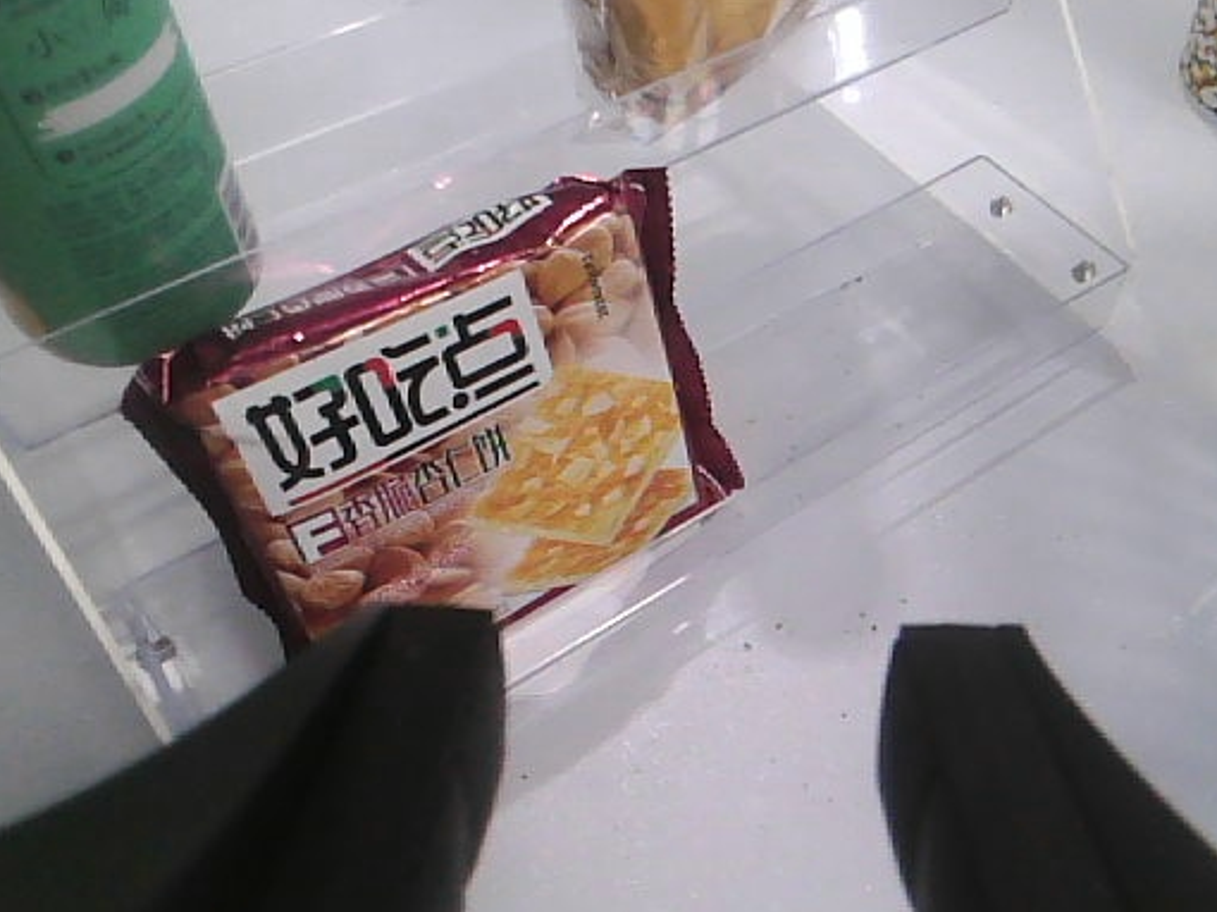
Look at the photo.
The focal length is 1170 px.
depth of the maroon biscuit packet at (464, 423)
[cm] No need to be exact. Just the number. 31
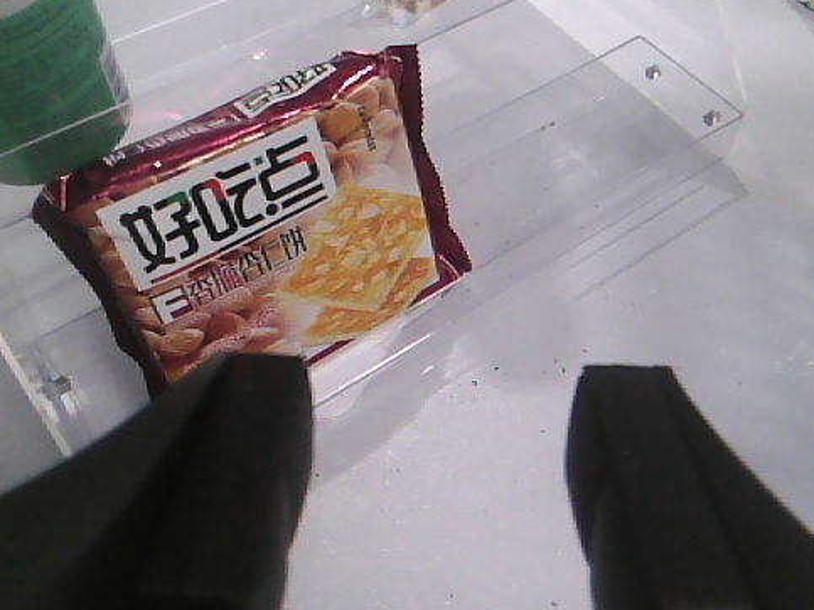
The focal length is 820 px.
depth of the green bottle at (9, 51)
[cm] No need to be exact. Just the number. 26
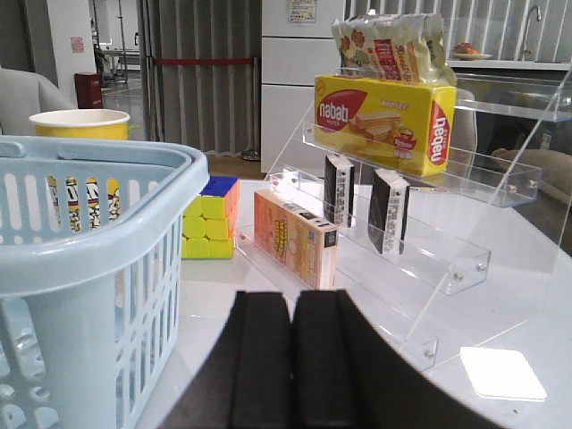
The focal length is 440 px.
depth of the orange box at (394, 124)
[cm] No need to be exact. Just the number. 48
